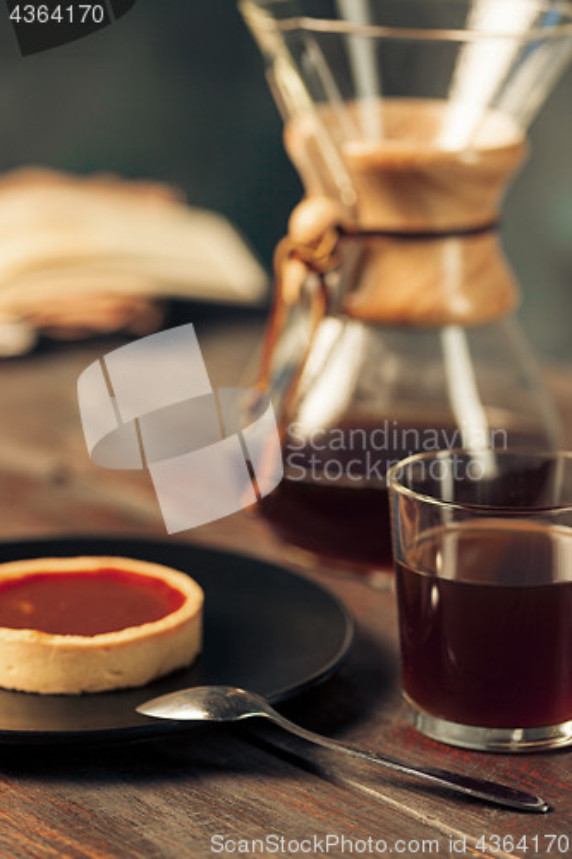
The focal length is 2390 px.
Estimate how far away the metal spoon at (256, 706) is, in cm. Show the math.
Edge pixels: (147, 701), (546, 802)
Actual size parallel to the image plane ≈ 14.0 cm
Size in the image = √((546 - 147)² + (802 - 701)²) = 412 px
Depth = focal length · actual size / size in the image = 2390 · 14.0 / 412 = 81.2 cm
